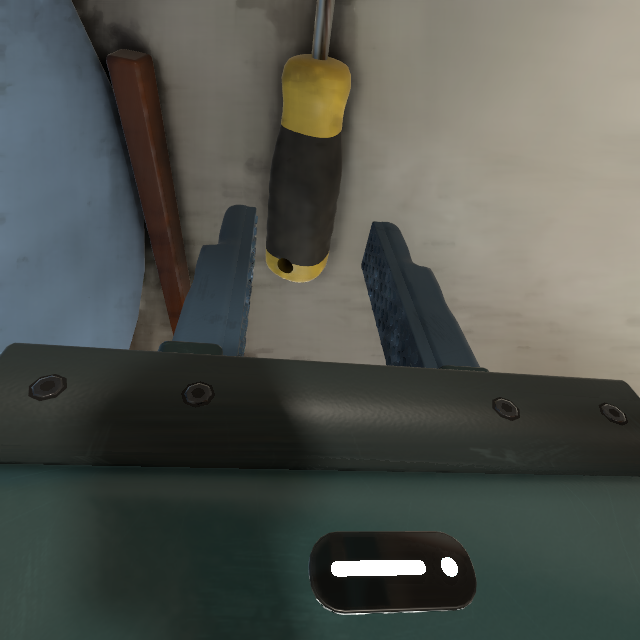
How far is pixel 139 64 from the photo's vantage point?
0.546 feet

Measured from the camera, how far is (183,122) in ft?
0.633

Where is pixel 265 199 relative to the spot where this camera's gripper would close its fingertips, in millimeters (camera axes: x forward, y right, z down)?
(64, -26, -34)

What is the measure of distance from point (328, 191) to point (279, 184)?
0.022 m

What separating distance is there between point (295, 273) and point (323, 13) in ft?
0.349

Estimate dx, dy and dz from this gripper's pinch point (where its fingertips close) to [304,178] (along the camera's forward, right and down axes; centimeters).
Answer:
(1.9, -0.4, -2.9)

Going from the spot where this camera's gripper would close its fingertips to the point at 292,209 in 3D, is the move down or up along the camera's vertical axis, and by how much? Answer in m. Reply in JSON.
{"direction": "up", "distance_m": 0.019}

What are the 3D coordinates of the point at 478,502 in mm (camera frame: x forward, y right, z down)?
(52, 21, 24)

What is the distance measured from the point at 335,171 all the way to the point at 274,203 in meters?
0.032

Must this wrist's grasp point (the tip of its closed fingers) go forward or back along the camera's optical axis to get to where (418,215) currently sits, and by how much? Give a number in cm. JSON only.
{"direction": "forward", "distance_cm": 5.1}

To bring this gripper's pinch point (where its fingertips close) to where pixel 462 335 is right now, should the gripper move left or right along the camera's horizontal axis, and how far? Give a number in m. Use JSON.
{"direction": "right", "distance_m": 0.039}

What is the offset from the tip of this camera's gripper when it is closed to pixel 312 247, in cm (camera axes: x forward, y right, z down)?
(4.3, -0.1, -0.4)

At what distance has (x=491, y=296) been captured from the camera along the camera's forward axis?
0.743ft

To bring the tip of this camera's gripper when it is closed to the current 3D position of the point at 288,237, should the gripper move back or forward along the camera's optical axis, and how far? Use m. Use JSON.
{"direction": "forward", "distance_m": 0.041}

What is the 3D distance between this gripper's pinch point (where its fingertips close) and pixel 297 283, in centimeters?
10.3

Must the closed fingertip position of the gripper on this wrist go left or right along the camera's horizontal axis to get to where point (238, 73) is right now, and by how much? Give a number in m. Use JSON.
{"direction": "left", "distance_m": 0.032}

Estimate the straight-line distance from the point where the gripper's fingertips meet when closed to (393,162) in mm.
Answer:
66

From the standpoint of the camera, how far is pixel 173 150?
0.205 metres

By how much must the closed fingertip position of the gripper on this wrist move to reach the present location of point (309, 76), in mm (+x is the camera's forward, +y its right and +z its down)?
(-4, -1, -58)

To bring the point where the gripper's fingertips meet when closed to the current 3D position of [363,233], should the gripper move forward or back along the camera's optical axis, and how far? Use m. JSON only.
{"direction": "forward", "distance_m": 0.066}
